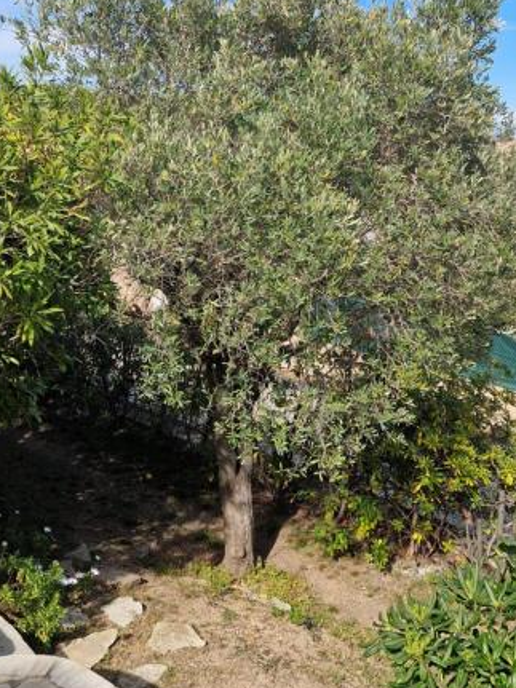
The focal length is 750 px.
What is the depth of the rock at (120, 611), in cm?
717.6
